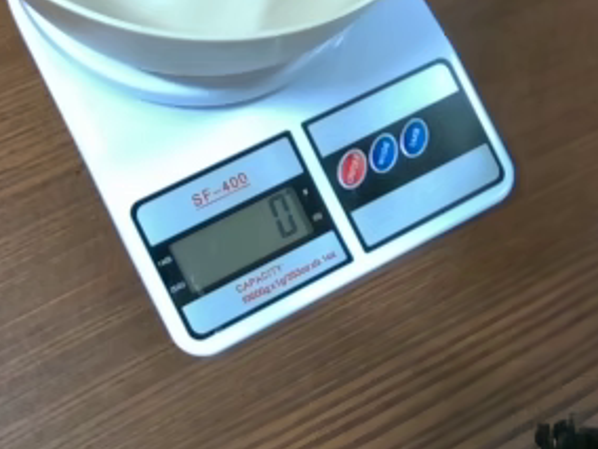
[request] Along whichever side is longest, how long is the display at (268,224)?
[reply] 5.1 cm
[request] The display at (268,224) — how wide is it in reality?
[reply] 1.9 cm
